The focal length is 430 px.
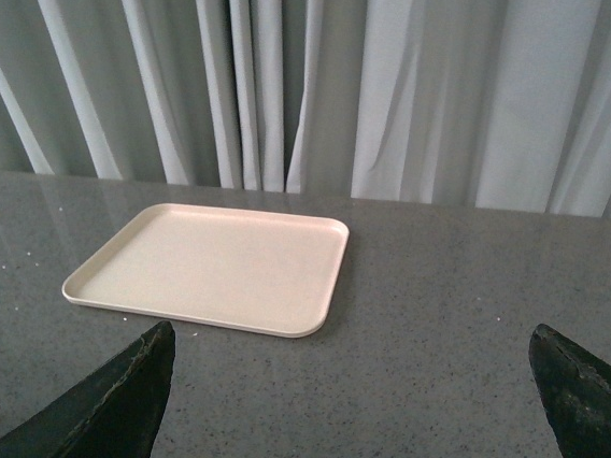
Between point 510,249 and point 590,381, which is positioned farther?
point 510,249

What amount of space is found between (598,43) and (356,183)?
1.141 ft

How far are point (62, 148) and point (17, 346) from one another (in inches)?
18.78

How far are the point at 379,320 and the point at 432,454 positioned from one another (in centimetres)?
14.8

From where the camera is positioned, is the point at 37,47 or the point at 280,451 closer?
the point at 280,451

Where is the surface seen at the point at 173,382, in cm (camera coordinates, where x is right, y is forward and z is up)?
(-11.9, 38.6, -13.9)

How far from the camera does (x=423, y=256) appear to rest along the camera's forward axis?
0.543 m

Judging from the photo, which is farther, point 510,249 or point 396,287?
point 510,249

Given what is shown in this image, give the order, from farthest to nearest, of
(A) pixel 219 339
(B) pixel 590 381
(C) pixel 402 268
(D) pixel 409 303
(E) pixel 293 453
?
1. (C) pixel 402 268
2. (D) pixel 409 303
3. (A) pixel 219 339
4. (E) pixel 293 453
5. (B) pixel 590 381

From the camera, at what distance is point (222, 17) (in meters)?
0.586

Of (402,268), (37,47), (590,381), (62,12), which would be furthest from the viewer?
(37,47)

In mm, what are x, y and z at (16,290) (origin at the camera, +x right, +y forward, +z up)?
(-338, 506, -73)

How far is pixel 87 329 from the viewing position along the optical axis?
1.465 ft

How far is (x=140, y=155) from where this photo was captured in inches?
30.16

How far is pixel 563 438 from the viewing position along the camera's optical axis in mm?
85

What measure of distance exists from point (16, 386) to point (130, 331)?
104 mm

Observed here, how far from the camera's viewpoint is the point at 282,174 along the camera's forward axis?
69.6 cm

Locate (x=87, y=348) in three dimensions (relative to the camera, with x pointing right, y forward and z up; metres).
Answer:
(-0.215, 0.423, -0.119)

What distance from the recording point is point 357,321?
444 mm

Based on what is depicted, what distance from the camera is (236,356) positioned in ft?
1.342

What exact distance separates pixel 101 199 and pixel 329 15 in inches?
17.89

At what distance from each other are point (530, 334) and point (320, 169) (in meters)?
0.395

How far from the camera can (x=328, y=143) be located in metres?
0.668
